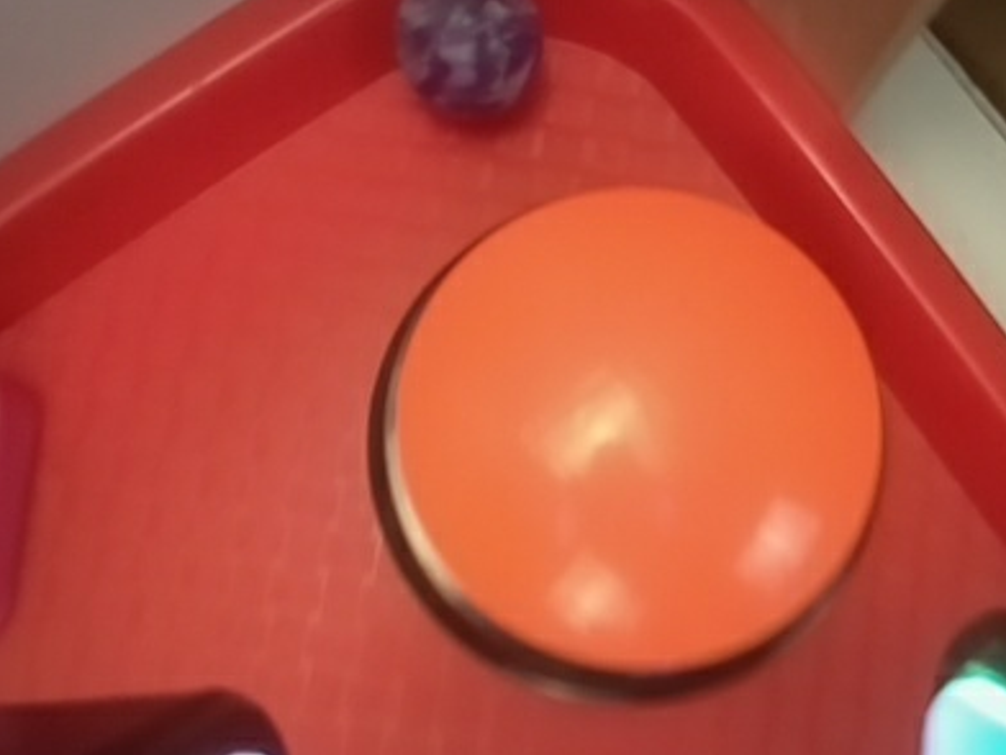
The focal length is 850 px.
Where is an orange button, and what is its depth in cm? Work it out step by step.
Location: (635, 430)
Endpoints: (383, 433), (878, 433)
Size in the image = 878 - 383 = 495 px
True size: about 7.4 cm
Depth = focal length * true size / size in the image = 850 * 7.4 / 495 = 12.7 cm
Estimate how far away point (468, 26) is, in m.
0.143
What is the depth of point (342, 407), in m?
0.155
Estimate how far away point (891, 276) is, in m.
0.152
